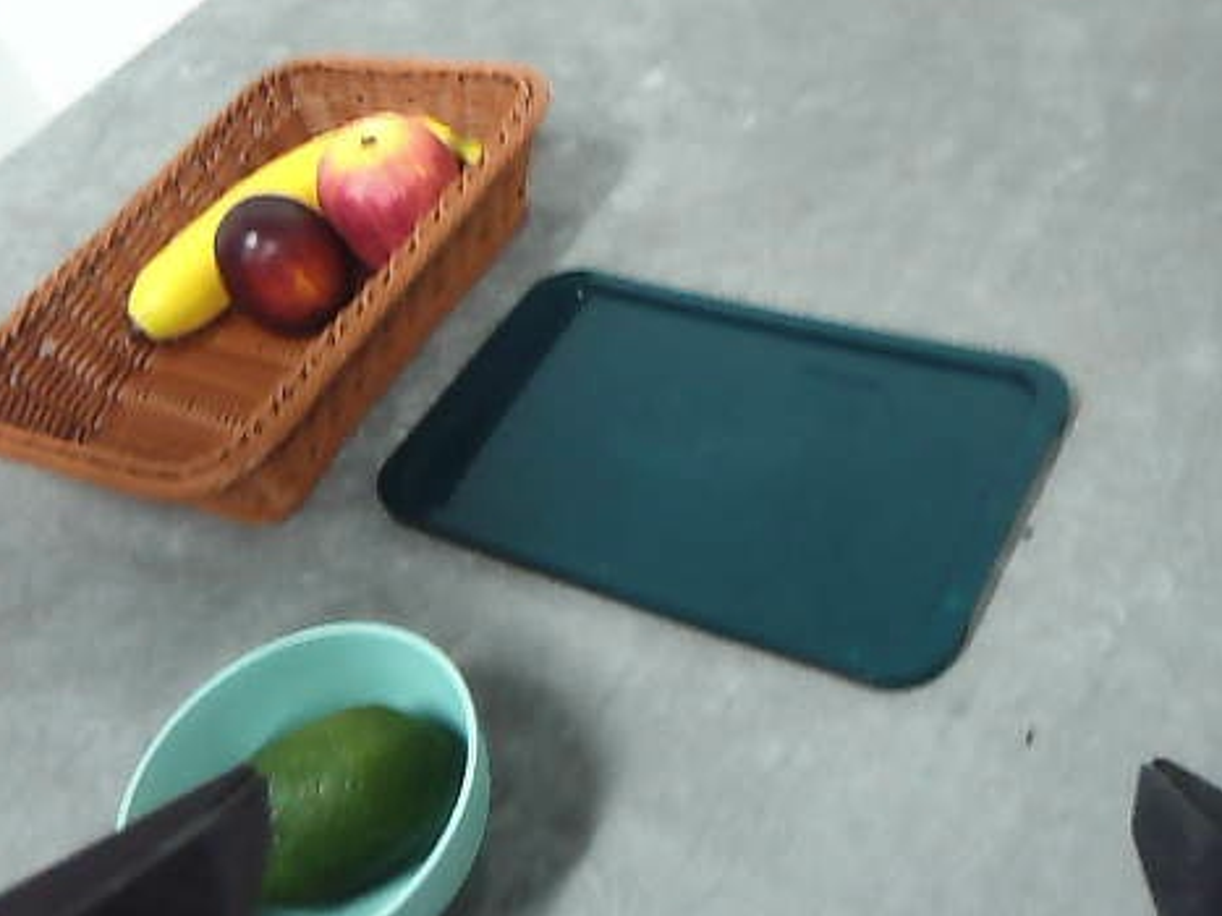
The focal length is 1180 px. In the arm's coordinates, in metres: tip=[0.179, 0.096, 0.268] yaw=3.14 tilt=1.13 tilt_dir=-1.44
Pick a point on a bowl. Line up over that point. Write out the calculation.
Bowl: pixel (273, 681)
Spot straight below the gripper: below the picture
Error right in the picture ≈ -0.206 m
Error up in the picture ≈ 0.177 m
Picture right, in the arm's axes = (cos(yaw), sin(yaw)) = (cos(3.14), sin(3.14)) = (-1.000, 0.002)
Picture up, in the arm's axes = (-sin(yaw), cos(yaw)) = (-0.002, -1.000)
Move = error right × picture right + error up × picture up = -0.206 × (-1.000, 0.002) + 0.177 × (-0.002, -1.000) = (0.206, -0.177) m
Goal = tip + move = (0.179, 0.096) + (0.206, -0.177) = (0.385, -0.081) m
Distance to move = √(0.206² + (-0.177)²) = 0.272 m
Already lined up (within 0.02 m)? 0.272 ≥ 0.02, so no
